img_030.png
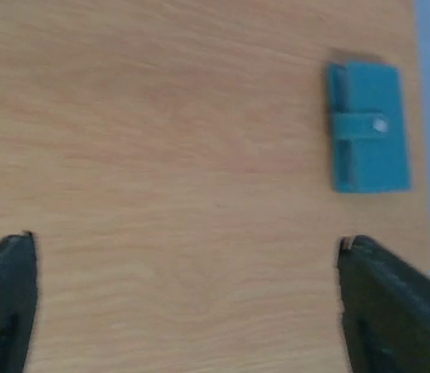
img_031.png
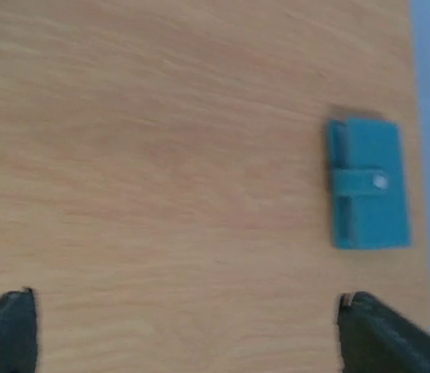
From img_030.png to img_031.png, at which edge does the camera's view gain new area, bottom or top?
Top.

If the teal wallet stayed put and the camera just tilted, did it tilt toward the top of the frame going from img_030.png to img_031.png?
Yes.

